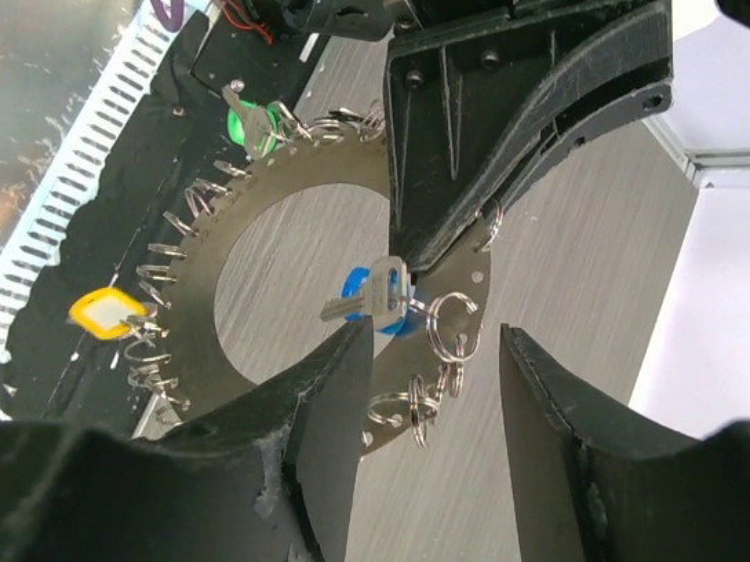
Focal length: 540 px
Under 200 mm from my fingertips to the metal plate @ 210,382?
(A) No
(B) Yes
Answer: (B)
